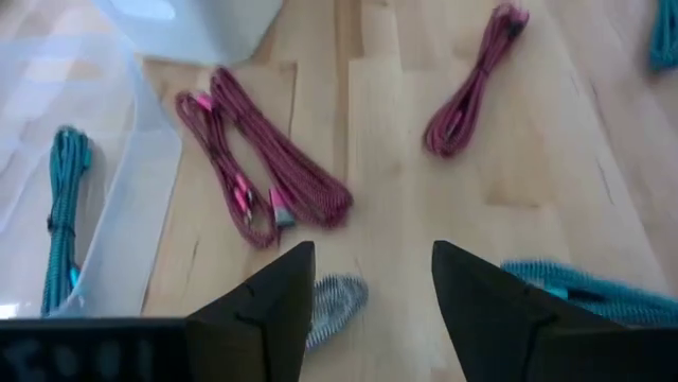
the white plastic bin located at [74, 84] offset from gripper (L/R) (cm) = left 26
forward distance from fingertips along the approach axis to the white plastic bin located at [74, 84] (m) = 0.23
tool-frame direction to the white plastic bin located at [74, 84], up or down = up
